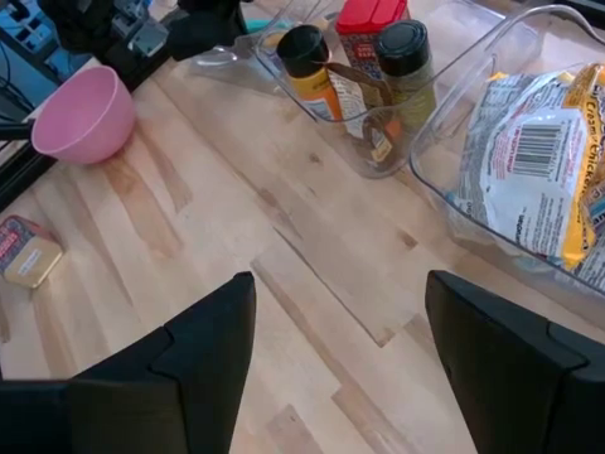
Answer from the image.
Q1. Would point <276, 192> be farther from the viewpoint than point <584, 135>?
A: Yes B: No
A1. A

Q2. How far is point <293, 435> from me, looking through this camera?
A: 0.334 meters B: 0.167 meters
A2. A

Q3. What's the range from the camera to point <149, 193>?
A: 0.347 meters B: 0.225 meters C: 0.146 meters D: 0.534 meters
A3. D

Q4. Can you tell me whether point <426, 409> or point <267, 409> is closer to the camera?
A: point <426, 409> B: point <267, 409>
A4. A

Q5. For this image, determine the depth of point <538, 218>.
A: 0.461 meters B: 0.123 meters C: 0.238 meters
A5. C

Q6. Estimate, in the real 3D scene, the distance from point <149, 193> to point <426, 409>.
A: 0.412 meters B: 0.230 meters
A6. A

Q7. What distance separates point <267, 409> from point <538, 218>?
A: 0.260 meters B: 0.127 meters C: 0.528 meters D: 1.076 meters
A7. A

